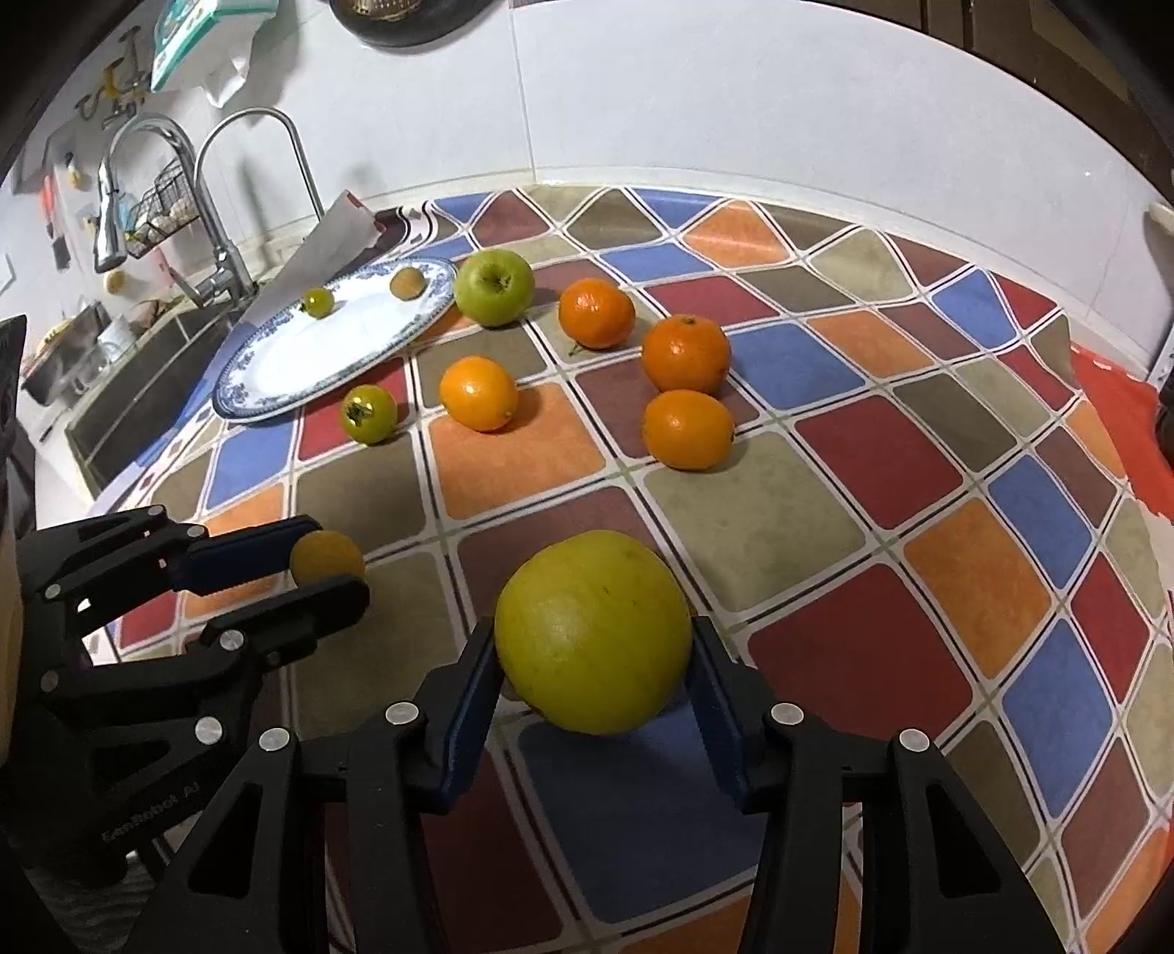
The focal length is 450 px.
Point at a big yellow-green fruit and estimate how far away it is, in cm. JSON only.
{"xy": [593, 617], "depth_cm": 9.3}
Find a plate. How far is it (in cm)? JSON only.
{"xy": [295, 359], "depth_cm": 28.0}
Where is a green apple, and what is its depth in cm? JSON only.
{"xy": [495, 279], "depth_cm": 23.5}
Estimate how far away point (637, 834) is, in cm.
10.2
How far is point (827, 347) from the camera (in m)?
0.23
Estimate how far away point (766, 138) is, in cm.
26.4
